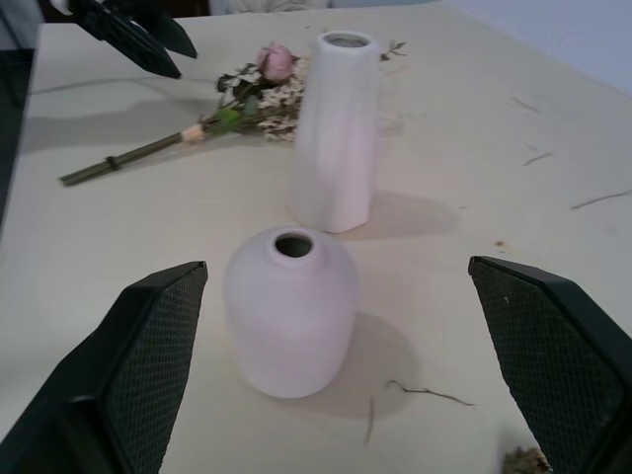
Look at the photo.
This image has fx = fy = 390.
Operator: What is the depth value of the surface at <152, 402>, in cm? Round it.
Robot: ~7 centimetres
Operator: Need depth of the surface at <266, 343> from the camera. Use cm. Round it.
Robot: ~20 centimetres
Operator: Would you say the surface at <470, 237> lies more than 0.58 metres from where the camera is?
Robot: no
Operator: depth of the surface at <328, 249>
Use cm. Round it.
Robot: ~19 centimetres
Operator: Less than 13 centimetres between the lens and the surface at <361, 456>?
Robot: no
